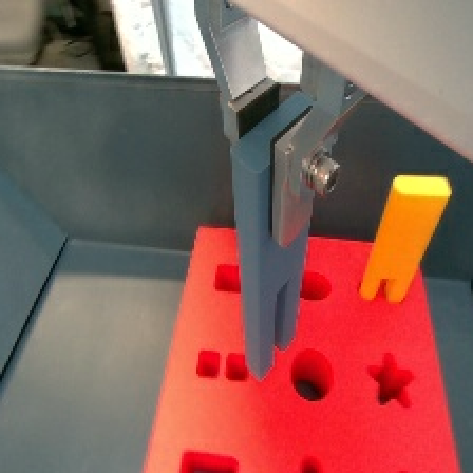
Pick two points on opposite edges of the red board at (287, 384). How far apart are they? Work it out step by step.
True size ≈ 23.0 cm
Edge pixels: (163, 384), (442, 384)
Size in pixels = 442 − 163 = 279 px
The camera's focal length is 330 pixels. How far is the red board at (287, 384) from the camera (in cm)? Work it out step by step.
Depth = focal length × true size ÷ size in pixels = 330 × 23.0 ÷ 279 = 27.2 cm
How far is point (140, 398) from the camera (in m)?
0.317
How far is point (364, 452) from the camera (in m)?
0.245
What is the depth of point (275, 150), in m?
0.128
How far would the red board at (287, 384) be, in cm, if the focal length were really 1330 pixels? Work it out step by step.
Depth = focal length × true size ÷ size in pixels = 1330 × 23.0 ÷ 279 = 109.6 cm
